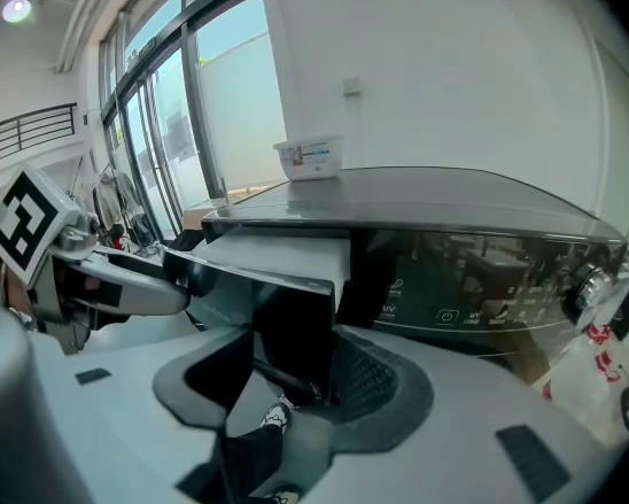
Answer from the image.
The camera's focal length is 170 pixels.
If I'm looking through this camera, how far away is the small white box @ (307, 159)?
Approximately 13.8in.
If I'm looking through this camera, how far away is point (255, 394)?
Approximately 19.3in.
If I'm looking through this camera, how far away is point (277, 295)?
Approximately 3.5in.
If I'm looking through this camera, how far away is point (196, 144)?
Approximately 47.0in.
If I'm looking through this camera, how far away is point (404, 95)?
Approximately 23.2in.
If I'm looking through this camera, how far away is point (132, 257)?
Approximately 5.8in.
